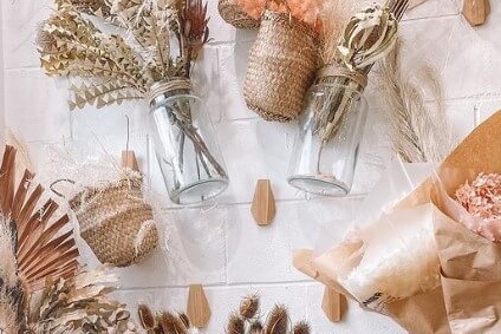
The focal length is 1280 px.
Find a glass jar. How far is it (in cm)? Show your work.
Location: (330, 133)
Endpoints: (317, 194), (344, 67)
Size in pixels = sqrt((344 - 317)^2 + (194 - 67)^2) = 130 px
Actual size ≈ 22.4 cm
Depth = focal length * actual size / size in pixels = 1280 * 22.4 / 130 = 220.6 cm
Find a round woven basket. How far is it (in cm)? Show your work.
Location: (280, 67)
Endpoints: (272, 120), (287, 14)
Size in pixels = sqrt((287 - 272)^2 + (120 - 14)^2) = 107 px
Actual size ≈ 18.4 cm
Depth = focal length * actual size / size in pixels = 1280 * 18.4 / 107 = 220.1 cm
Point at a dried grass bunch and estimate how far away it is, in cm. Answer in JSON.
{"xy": [287, 333], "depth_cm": 212.0}
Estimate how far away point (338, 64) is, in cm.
217.8
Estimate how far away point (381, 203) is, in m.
1.963
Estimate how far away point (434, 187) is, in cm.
190.1
